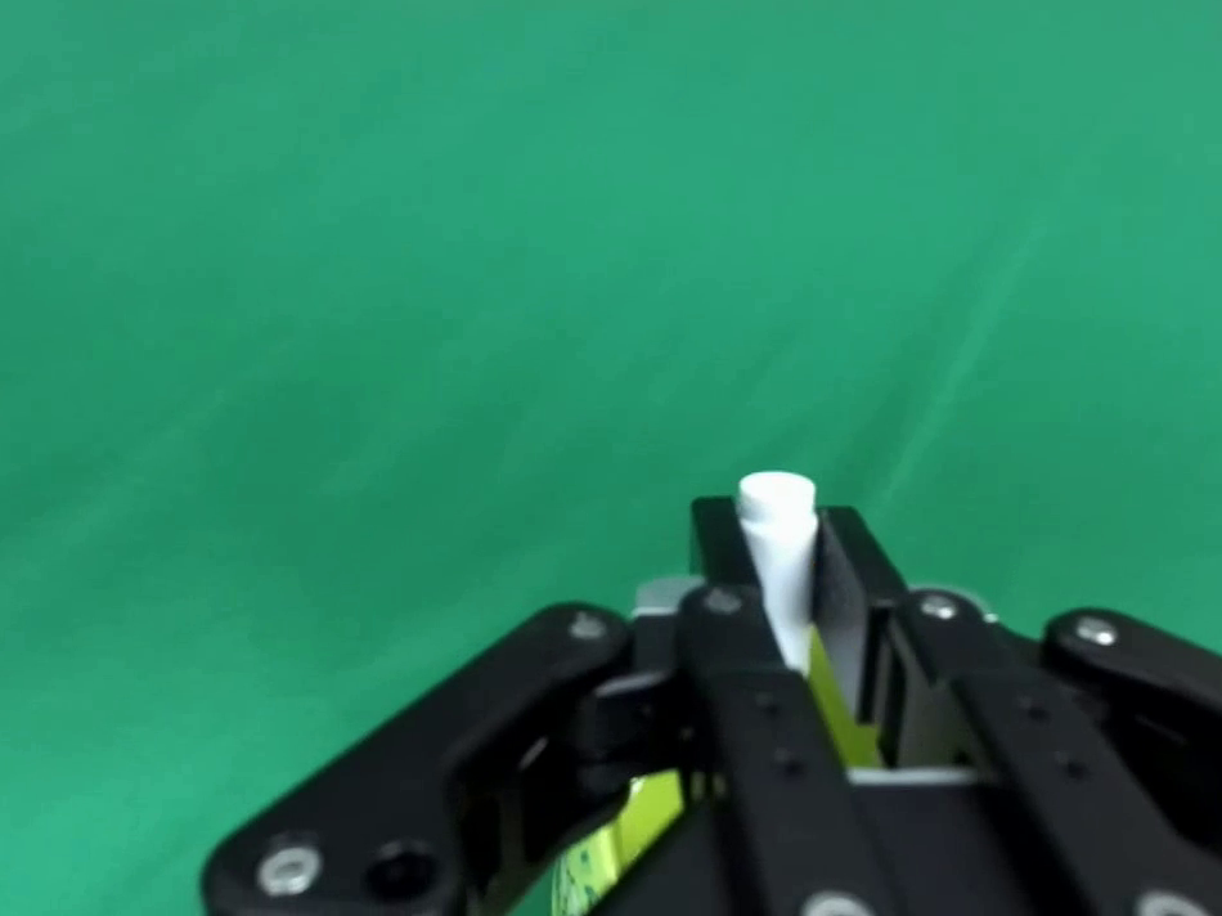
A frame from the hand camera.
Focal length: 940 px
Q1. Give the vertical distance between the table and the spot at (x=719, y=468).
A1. About 0.0 cm.

